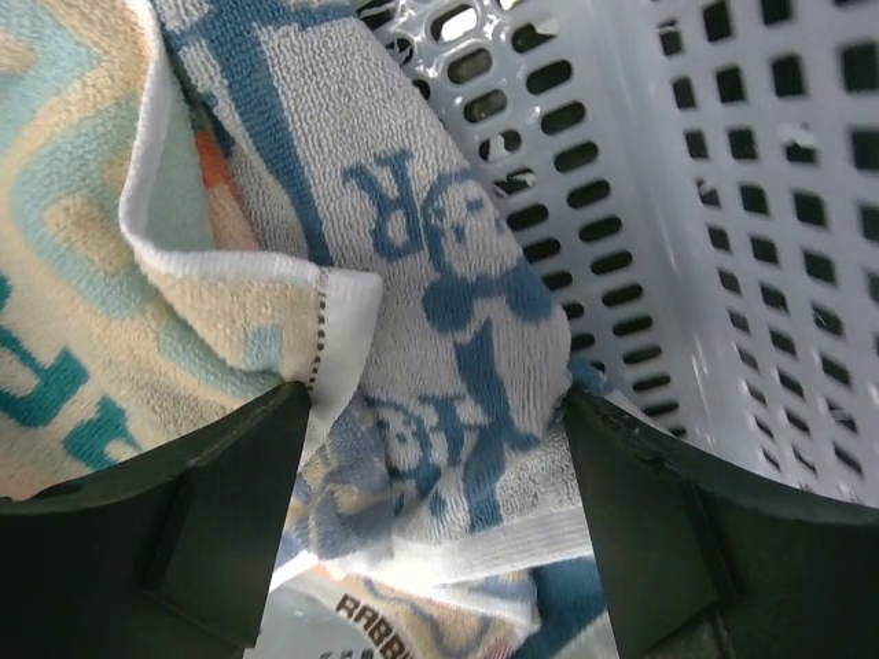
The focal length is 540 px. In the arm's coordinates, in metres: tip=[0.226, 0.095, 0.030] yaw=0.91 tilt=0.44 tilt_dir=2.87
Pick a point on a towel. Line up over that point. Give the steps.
Towel: at (142, 330)
Going straight down, the gripper lands at: (434, 403)
Error right in the picture ~ -0.071 m
Error up in the picture ~ 0.025 m
Picture right, in the arm's axes = (cos(yaw), sin(yaw)) = (cos(0.91), sin(0.91)) = (0.614, 0.790)
Picture up, in the arm's axes = (-sin(yaw), cos(yaw)) = (-0.790, 0.614)
Move = error right * picture right + error up * picture up = -0.071 * (0.614, 0.790) + 0.025 * (-0.790, 0.614) = (-0.063, -0.041) m
Goal = tip + move = (0.226, 0.095) + (-0.063, -0.041) = (0.163, 0.054) m
Distance to move = sqrt((-0.063)**2 + (-0.041)**2) = 0.075 m
Lined up before the move (within 0.02 m)? 0.075 >= 0.02, so no
